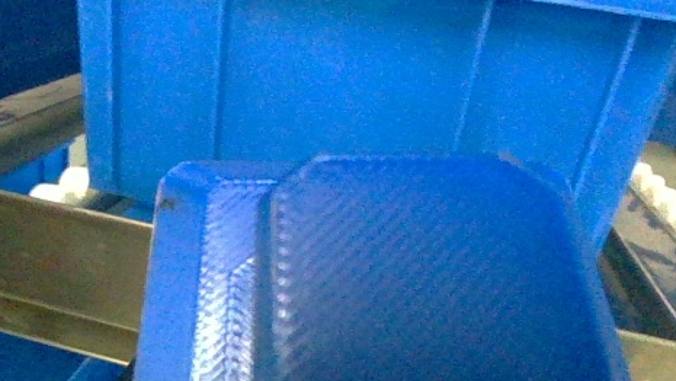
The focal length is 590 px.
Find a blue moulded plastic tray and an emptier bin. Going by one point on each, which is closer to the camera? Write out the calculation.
Blue moulded plastic tray: at (295, 343), depth ≈ 6.8 cm
Emptier bin: at (234, 44), depth ≈ 32.0 cm
Compare the depths: 6.8 < 32.0
Answer: blue moulded plastic tray
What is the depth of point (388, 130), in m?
0.321
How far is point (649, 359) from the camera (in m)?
0.268
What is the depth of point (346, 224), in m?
0.074
